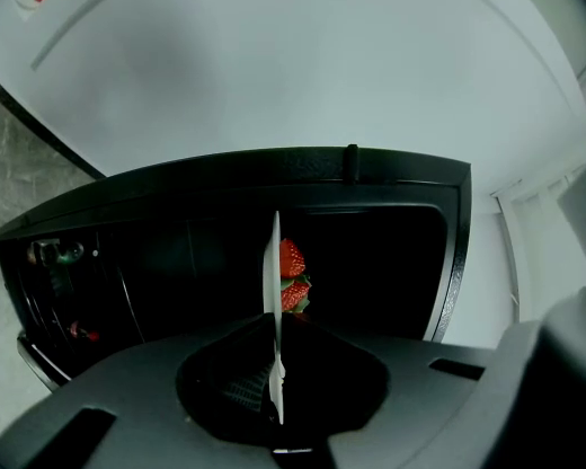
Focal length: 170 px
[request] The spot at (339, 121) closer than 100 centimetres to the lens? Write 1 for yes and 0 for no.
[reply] 1
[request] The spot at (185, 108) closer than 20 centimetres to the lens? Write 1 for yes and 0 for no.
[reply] 0
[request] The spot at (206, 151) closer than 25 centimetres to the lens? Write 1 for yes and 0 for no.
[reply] 0
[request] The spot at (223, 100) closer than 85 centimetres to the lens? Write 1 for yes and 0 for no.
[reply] 1
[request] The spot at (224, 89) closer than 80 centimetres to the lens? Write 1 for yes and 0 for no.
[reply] 1
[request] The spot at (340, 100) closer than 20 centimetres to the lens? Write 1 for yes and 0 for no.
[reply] 0
